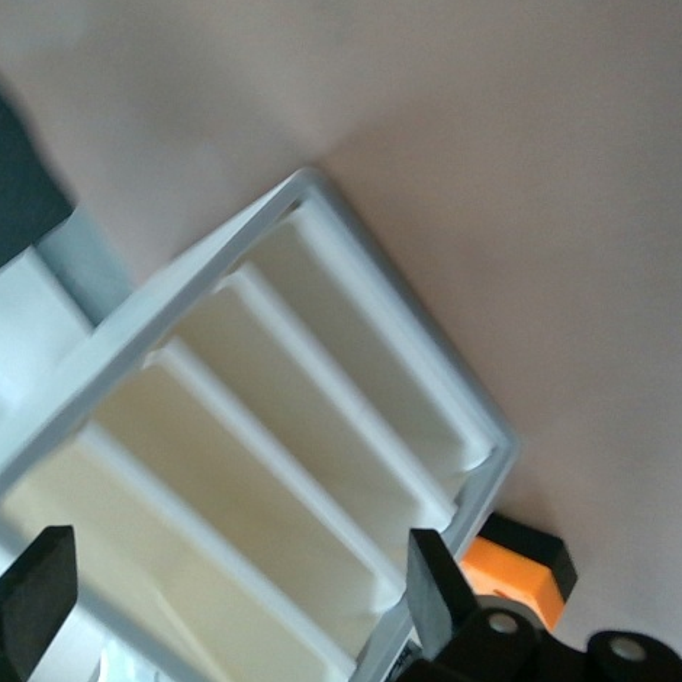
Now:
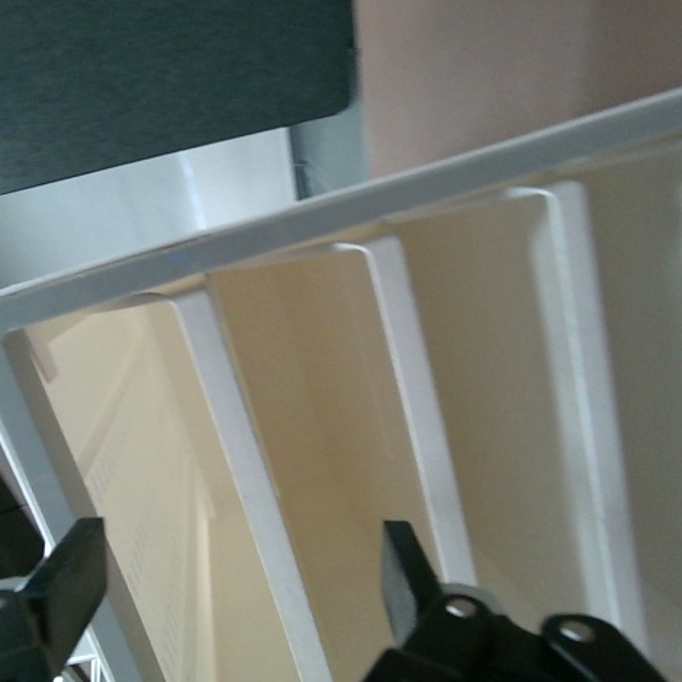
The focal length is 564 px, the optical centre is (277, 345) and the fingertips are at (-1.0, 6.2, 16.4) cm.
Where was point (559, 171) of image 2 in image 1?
[237, 260]
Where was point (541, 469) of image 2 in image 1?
[328, 414]
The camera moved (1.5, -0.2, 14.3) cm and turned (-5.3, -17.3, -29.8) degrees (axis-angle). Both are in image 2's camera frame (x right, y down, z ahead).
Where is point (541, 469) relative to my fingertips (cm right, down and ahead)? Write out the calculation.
Same point in image 1: (328, 414)
Lens distortion: small
Corrected for the turn = (328, 414) rotated by (5.3, 17.3, 29.8) degrees = (469, 429)
Parallax in x = 469 - 541 = -72 px
Pixels from centre = 469 - 277 = 192 px
Depth = (focal length * move right - pixels from centre * move ahead) / parallax = (564 * 1.5 - 192 * 14.3) / (-72) = (846 - 2745.6) / (-72) = -1899.6 / (-72) = 26.4 cm
Right of the camera = (x - centre x) * depth / focal length = (541 - 277) * 26.4 / 564 = 12.4 cm
Down from the camera = (y - centre y) * depth / focal length = (469 - 345) * 26.4 / 564 = 5.8 cm
From the fingertips = (right, down, depth) - fingertips = (12.4, 5.8, 26.4) - (-1.0, 6.2, 16.4) = (13.4, -0.4, 10.0) cm
If I closed now, would that point be between the fingertips? no
